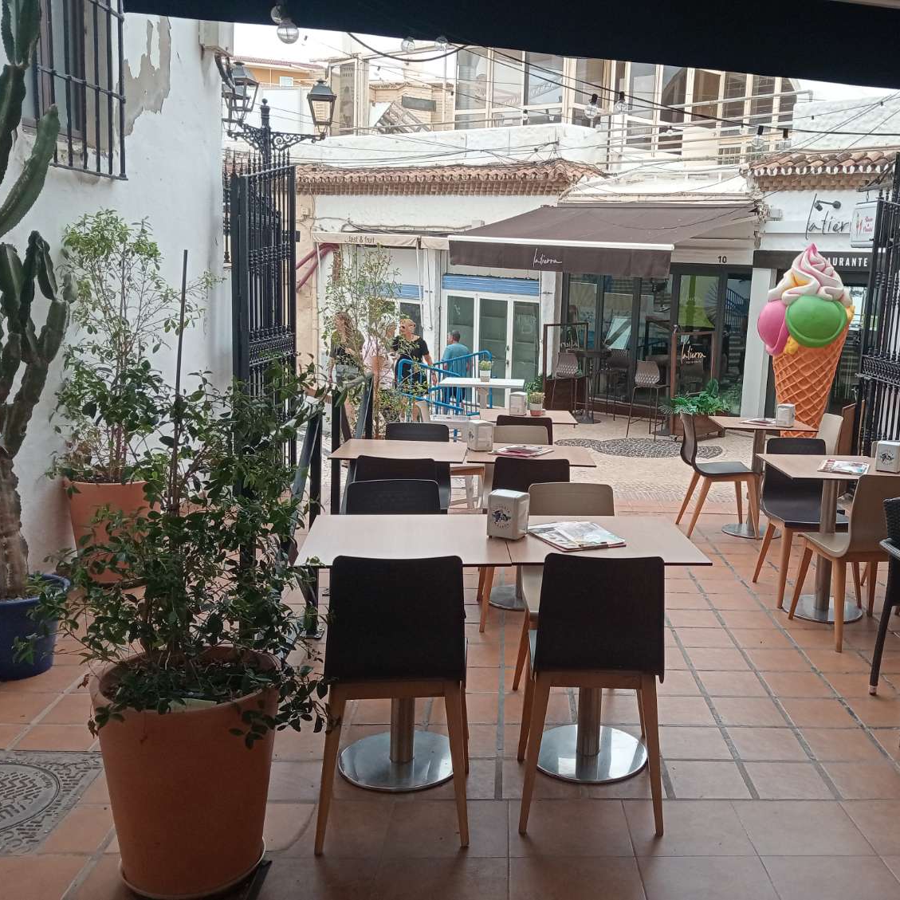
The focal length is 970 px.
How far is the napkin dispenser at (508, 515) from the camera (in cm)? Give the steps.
Opposite edges: (508, 489), (508, 540)
True span: about 16.1 cm
Apparent span = 540 - 489 = 51 px
Depth = focal length * true span / apparent span = 970 * 16.1 / 51 = 306.2 cm
